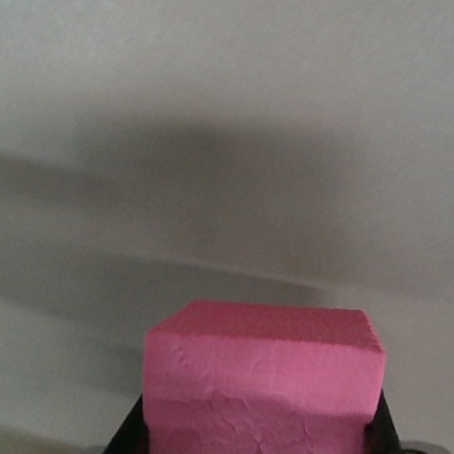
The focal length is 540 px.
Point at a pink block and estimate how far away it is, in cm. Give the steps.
Location: (261, 394)
Edge pixels: (148, 424), (362, 431)
Size in pixels = √((362 − 148)² + (431 − 424)²) = 214 px
Real size ≈ 5.3 cm
Depth = focal length × real size ÷ size in pixels = 540 × 5.3 ÷ 214 = 13.4 cm
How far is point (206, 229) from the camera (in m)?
0.218
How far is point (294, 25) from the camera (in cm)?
19.9
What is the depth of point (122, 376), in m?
0.237
